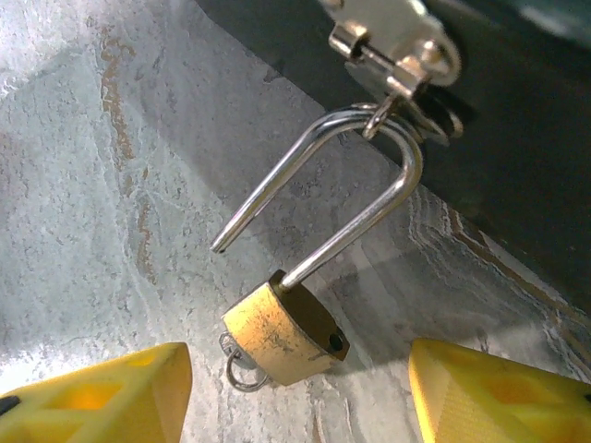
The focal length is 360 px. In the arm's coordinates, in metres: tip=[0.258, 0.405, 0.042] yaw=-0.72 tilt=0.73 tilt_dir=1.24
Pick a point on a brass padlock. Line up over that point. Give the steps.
Brass padlock: pixel (282, 332)
Where the gripper would land: (302, 357)
Offset right in the picture ≈ -0.005 m
Offset up in the picture ≈ 0.007 m
Picture right, in the arm's axes = (cos(yaw), sin(yaw)) = (cos(-0.72), sin(-0.72)) = (0.752, -0.659)
Picture up, in the arm's axes = (-sin(yaw), cos(yaw)) = (0.659, 0.752)
Move = offset right × picture right + offset up × picture up = -0.005 × (0.752, -0.659) + 0.007 × (0.659, 0.752) = (0.001, 0.009) m
Target = tip + move = (0.258, 0.405) + (0.001, 0.009) = (0.259, 0.414) m
Distance to move = √(0.001² + 0.009²) = 0.009 m
Already lined up (within 0.02 m)? 0.009 < 0.02, so yes
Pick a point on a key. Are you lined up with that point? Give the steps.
Key: pixel (242, 369)
Where the gripper would land: (302, 357)
Offset right in the picture ≈ -0.029 m
Offset up in the picture ≈ -0.008 m
Picture right, in the arm's axes = (cos(yaw), sin(yaw)) = (cos(-0.72), sin(-0.72)) = (0.752, -0.659)
Picture up, in the arm's axes = (-sin(yaw), cos(yaw)) = (0.659, 0.752)
Move = offset right × picture right + offset up × picture up = -0.029 × (0.752, -0.659) + (-0.008) × (0.659, 0.752) = (-0.027, 0.013) m
Target = tip + move = (0.258, 0.405) + (-0.027, 0.013) = (0.231, 0.418) m
Distance to move = √((-0.027)² + 0.013²) = 0.030 m
Lined up (within 0.02 m)? 0.030 ≥ 0.02, so no
